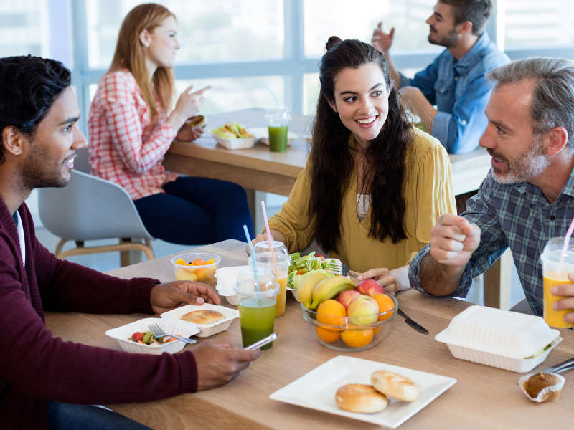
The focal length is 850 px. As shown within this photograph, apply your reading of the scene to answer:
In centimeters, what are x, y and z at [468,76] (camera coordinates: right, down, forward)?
(77, -59, 359)

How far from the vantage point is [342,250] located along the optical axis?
2.43 m

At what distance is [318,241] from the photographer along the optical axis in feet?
8.00

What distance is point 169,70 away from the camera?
143 inches

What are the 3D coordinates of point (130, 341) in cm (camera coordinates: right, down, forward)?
(-28, 23, 155)

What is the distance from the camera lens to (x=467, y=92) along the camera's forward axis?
3472mm

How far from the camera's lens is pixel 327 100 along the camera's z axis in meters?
2.46

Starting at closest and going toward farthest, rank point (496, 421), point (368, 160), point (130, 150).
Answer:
point (496, 421) < point (368, 160) < point (130, 150)

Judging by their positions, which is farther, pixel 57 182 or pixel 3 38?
pixel 3 38

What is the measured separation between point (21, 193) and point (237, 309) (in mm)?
481

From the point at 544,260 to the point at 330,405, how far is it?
0.43 meters

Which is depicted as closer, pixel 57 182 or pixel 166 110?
pixel 57 182

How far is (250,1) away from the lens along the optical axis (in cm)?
522

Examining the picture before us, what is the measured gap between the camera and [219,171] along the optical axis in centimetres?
349

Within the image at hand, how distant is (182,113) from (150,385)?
86.7 inches

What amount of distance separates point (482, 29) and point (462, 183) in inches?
39.2

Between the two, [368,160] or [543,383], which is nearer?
[543,383]

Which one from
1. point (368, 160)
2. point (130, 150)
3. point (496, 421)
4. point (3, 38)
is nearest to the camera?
point (496, 421)

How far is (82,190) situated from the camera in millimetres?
3140

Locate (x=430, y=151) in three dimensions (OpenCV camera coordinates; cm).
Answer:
(39, -17, 230)

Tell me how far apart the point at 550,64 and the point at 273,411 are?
942mm

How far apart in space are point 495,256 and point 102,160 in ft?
6.18

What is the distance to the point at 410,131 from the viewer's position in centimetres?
238
